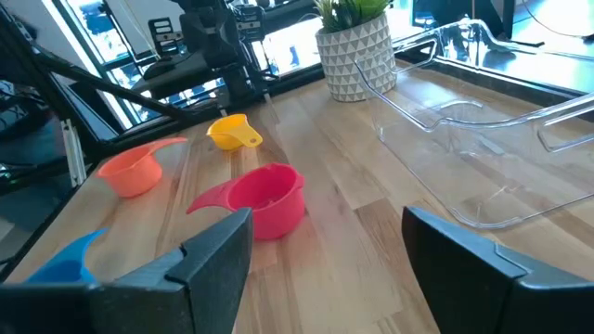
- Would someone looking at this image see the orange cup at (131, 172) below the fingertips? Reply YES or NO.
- NO
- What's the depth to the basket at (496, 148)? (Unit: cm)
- Approx. 32.9 centimetres
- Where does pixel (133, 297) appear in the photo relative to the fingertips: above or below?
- Below
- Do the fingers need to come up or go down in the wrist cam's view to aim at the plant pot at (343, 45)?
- Up
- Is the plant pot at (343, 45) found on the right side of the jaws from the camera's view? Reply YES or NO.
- YES
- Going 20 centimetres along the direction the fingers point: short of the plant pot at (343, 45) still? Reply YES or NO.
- YES
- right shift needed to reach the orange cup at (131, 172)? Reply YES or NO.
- NO
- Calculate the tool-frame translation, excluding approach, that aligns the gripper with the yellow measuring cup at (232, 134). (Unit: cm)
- Left 12.4 centimetres; down 6.4 centimetres
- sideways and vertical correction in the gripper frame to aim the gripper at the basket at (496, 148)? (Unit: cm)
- Right 20.2 centimetres; down 4.1 centimetres
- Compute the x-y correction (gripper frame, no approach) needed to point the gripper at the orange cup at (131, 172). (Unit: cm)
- Left 27.6 centimetres; down 11.3 centimetres
